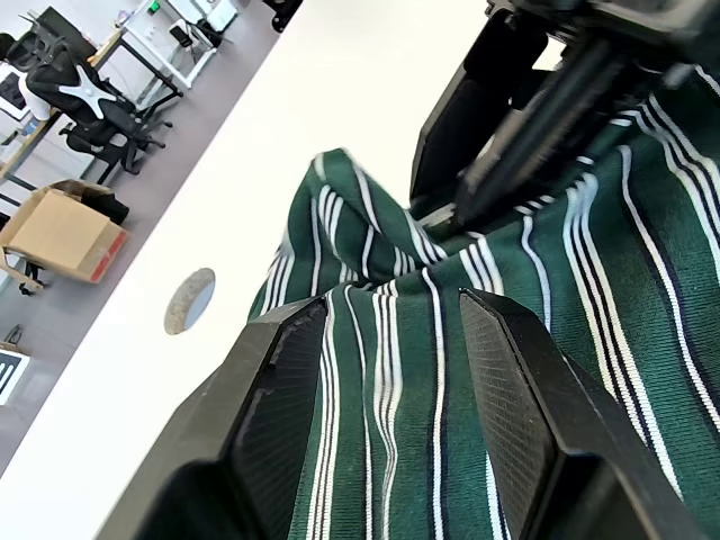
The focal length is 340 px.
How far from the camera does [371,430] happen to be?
14.9 cm

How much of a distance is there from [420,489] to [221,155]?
0.399 meters

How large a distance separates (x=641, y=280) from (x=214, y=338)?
252mm

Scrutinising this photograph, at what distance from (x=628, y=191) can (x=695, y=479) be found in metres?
0.098

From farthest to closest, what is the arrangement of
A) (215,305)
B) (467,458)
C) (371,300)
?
(215,305) → (371,300) → (467,458)

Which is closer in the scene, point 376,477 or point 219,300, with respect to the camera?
point 376,477

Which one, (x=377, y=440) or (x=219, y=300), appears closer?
(x=377, y=440)

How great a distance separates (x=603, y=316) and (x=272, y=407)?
117 millimetres

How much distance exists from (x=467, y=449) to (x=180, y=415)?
0.102 metres

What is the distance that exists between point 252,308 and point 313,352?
0.158 metres

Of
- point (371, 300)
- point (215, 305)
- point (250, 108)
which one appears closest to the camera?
point (371, 300)

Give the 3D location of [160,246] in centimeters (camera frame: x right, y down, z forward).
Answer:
(-22.6, -4.6, 36.8)

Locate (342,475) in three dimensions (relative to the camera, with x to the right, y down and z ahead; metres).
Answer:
(-0.012, 0.080, 0.146)

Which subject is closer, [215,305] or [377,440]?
[377,440]

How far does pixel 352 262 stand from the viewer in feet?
0.581

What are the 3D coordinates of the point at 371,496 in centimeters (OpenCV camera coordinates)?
(0.1, 8.3, 13.6)

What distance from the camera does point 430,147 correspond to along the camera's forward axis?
0.511 ft

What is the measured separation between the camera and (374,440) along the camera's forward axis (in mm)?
146

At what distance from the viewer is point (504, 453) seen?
0.226ft

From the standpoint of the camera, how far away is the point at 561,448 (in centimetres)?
5.1

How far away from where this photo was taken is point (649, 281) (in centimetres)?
11.7

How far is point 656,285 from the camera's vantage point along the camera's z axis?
0.379 ft

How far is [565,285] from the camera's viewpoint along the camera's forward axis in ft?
0.424
